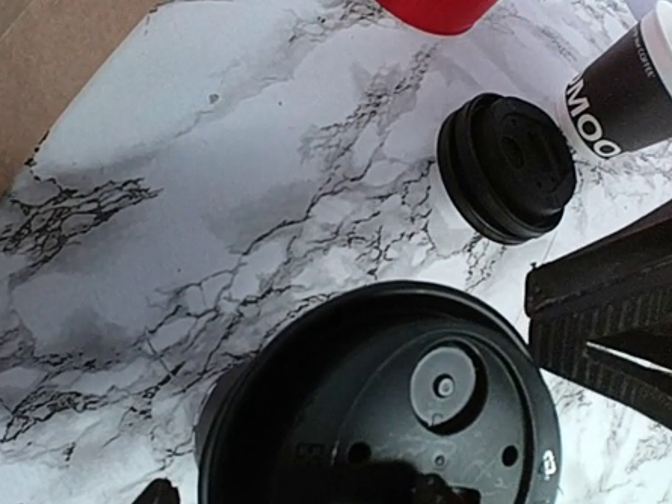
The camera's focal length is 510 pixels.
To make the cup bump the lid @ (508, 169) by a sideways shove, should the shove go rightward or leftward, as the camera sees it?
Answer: leftward
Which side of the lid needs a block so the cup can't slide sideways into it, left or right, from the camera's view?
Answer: right
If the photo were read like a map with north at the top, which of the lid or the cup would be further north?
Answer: the cup
